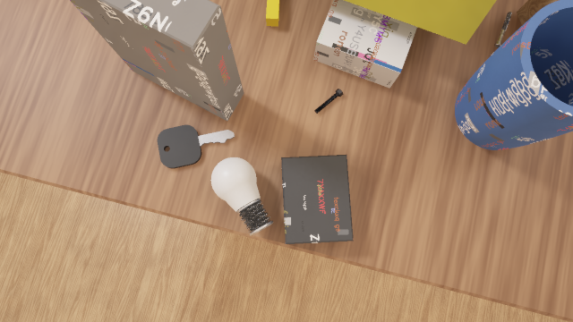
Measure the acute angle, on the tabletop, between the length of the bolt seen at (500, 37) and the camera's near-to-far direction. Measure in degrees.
Roughly 21°
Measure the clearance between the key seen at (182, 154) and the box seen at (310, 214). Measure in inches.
Roughly 1.4 inches
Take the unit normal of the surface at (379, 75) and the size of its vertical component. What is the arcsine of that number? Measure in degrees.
Roughly 0°
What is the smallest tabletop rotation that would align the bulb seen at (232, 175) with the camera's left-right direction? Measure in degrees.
Roughly 60°
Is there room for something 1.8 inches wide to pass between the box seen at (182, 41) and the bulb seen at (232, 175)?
Nope
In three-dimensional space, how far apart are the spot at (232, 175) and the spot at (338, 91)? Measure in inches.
Roughly 3.6 inches
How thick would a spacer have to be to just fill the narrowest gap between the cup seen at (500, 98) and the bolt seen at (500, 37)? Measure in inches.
Roughly 0.8 inches
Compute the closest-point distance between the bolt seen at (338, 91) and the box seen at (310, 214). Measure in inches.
Roughly 1.2 inches
